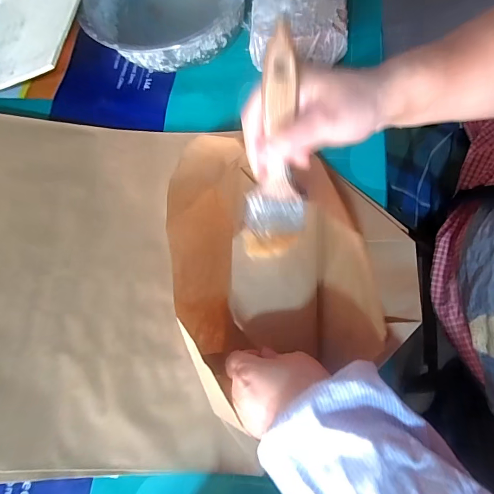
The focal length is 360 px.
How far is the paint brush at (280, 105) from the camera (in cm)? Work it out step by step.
Edges: (280, 18), (278, 253)
Physical span across the view ≈ 16.9 cm
Span in the image = √((280 - 278)² + (253 - 18)²) = 235 px
Depth = focal length × physical span / span in the image = 360 × 16.9 / 235 = 25.9 cm
